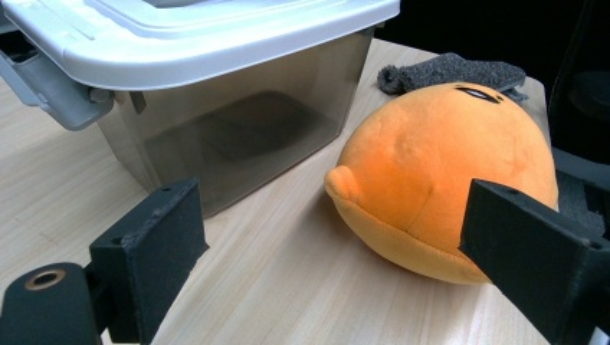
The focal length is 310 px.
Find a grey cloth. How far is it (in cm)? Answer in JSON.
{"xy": [448, 68], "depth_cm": 41.1}
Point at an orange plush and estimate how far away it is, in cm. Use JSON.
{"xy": [452, 134], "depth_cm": 16.7}
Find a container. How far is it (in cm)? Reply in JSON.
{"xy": [236, 63], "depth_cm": 15.3}
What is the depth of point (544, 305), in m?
0.070
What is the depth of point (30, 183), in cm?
25.0
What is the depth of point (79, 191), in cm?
24.7
